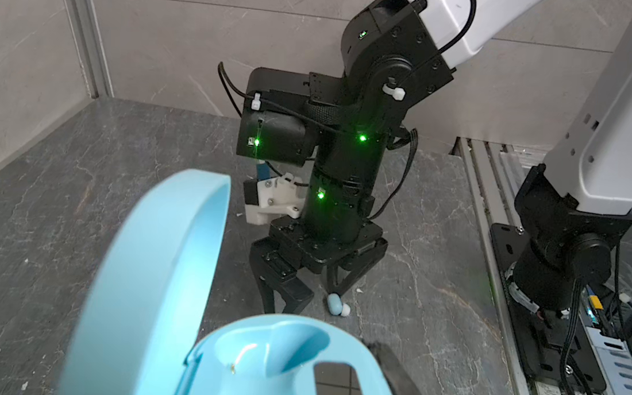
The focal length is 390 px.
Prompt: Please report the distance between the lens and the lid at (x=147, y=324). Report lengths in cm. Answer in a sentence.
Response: The distance between the lens and the lid at (x=147, y=324) is 6 centimetres.

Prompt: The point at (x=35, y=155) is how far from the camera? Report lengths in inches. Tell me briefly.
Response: The point at (x=35, y=155) sits 23 inches from the camera.

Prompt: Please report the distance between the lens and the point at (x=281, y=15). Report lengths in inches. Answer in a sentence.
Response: Along the camera's viewing axis, the point at (x=281, y=15) is 25 inches out.

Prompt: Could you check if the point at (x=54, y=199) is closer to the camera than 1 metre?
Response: Yes.

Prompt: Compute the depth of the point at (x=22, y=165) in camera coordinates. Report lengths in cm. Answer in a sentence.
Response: From the viewpoint of this photo, the point at (x=22, y=165) is 56 centimetres away.

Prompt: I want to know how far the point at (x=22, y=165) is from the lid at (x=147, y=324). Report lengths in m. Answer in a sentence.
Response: The segment joining the point at (x=22, y=165) and the lid at (x=147, y=324) has a length of 0.67 metres.

